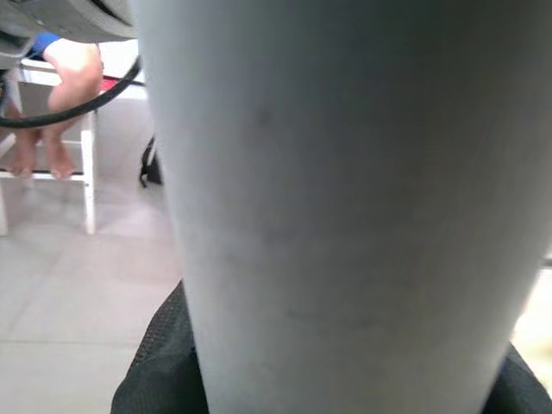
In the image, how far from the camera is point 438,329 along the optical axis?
0.05 meters

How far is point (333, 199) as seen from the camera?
0.05 meters

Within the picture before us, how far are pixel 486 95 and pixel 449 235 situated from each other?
0.75 inches

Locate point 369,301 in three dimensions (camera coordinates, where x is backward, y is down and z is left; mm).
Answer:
(-52, 15, -14)

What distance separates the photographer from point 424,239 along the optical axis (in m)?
0.05

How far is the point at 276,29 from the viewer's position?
4.3 cm

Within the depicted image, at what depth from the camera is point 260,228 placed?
51 millimetres

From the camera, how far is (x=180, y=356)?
0.07 meters

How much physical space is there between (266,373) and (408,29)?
58 millimetres

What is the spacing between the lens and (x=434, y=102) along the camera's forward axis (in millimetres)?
44

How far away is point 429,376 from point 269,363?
0.090 feet

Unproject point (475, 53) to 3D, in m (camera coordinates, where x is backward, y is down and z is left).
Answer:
(-0.043, -0.018, -0.025)

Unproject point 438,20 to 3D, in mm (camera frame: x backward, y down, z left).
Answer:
(-42, -22, -20)

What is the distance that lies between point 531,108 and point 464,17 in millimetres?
15

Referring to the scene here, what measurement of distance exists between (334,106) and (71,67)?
1.23 metres

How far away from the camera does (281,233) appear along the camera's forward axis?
51 mm

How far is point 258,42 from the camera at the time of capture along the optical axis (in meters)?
0.04

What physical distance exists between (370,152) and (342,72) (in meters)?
0.01
